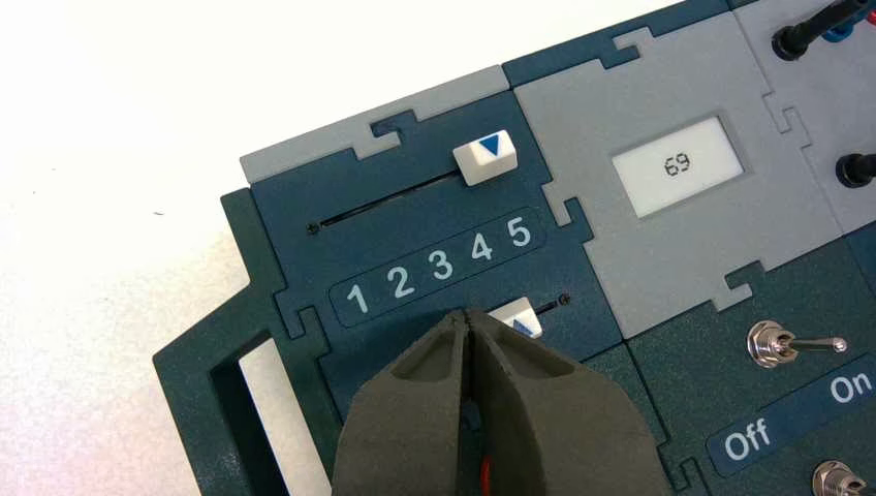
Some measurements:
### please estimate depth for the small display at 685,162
16.8 centimeters

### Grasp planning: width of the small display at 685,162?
2.5 centimeters

